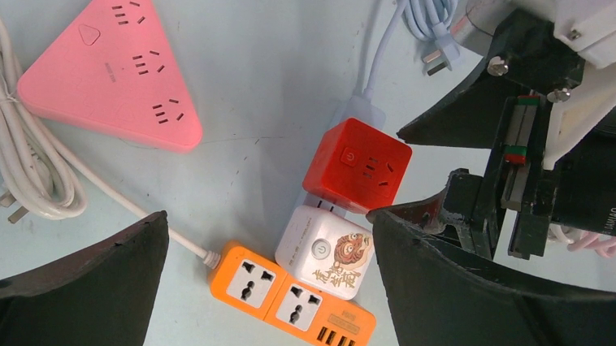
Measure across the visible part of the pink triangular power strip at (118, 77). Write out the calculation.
True span: about 11.2 cm
Endpoints: (33, 112), (173, 56)
Span in the image = sqrt((173 - 33)^2 + (112 - 56)^2) = 151 px
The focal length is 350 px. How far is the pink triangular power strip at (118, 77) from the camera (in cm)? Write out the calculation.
Depth = focal length * true span / span in the image = 350 * 11.2 / 151 = 26.0 cm
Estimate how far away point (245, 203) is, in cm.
33.3
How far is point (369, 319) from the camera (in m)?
0.327
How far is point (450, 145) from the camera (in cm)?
24.0
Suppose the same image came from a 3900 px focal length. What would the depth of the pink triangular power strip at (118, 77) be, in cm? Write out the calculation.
Depth = focal length * true span / span in the image = 3900 * 11.2 / 151 = 289.3 cm
